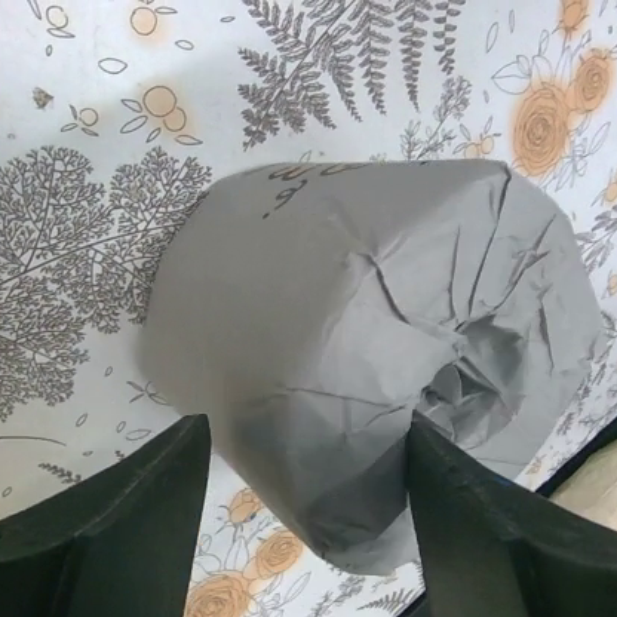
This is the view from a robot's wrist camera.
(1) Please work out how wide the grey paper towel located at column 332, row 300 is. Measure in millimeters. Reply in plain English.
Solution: To grasp the grey paper towel located at column 332, row 300, the gripper must open about 103 mm.
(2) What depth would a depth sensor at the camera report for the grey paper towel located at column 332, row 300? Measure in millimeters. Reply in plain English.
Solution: The z-distance from the camera to the grey paper towel located at column 332, row 300 is 124 mm.
